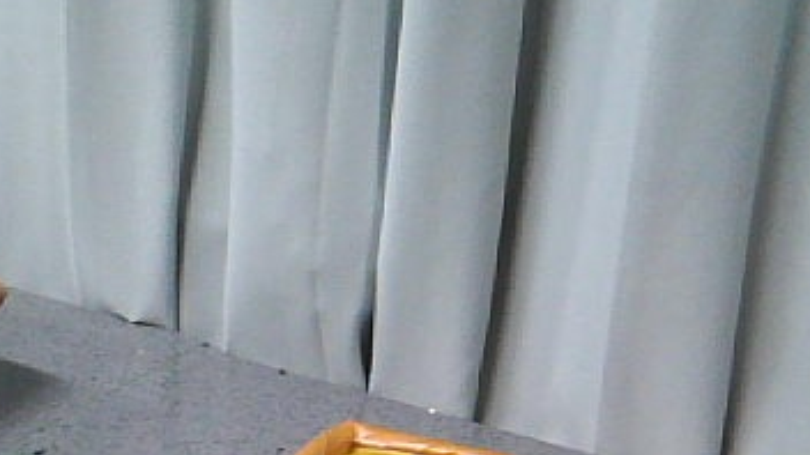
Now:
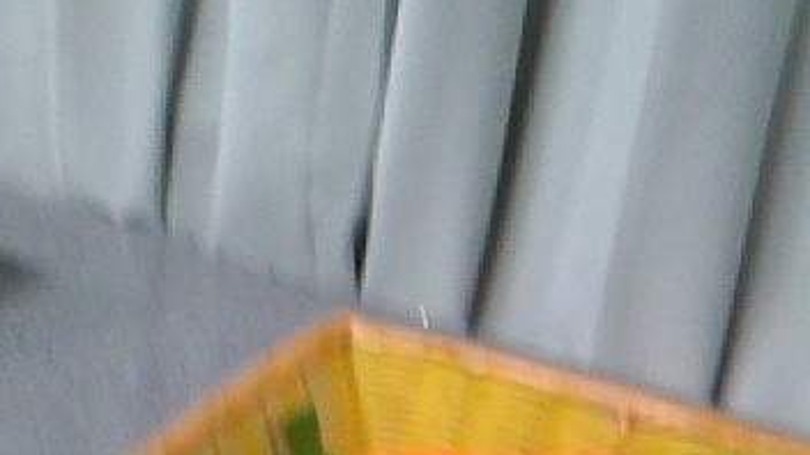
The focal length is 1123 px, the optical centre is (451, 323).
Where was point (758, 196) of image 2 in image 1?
[749, 283]
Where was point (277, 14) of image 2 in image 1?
[279, 127]
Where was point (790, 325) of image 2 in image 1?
[788, 406]
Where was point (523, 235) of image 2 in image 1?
[524, 326]
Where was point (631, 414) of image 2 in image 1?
out of view
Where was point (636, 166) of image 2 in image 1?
[629, 259]
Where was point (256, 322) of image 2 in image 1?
[268, 423]
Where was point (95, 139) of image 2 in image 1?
[109, 247]
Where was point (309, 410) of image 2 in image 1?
out of view
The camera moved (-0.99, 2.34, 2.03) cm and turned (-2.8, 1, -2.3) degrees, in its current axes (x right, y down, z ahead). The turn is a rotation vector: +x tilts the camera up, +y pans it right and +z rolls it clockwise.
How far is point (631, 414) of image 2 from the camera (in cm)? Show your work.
Same point in image 1: out of view, so can't triangulate
Depth ~ 51.0 cm
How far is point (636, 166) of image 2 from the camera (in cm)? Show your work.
Same point in image 1: (629, 259)
Lens distortion: small
With the camera's turn undone = (629, 259) rotated by (2.8, -1, 2.3) degrees = (613, 211)
Disparity in y = 211 - 166 = 45 px
Pixels from centre = 211 - 323 = -112 px
Depth = (focal length * move down - pixels from centre * move ahead) / disparity = (1123 * 2.34 - (-112) * 2.03) / 45 = (2627.82 - (-227.36)) / 45 = 2855.18 / 45 = 63.4 cm
